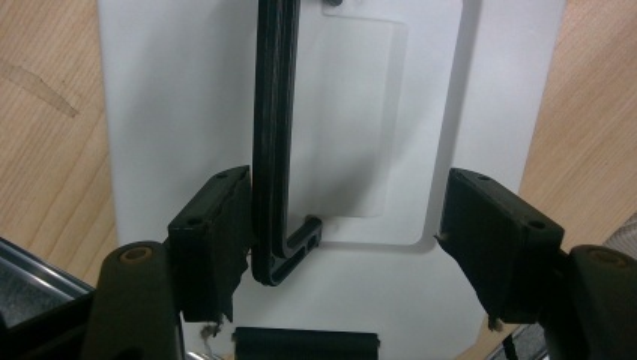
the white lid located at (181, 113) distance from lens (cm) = 13.7
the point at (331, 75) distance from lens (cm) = 13.2
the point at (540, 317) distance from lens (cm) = 7.3
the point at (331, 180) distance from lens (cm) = 14.2
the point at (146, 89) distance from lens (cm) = 13.3
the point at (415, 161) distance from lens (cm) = 14.2
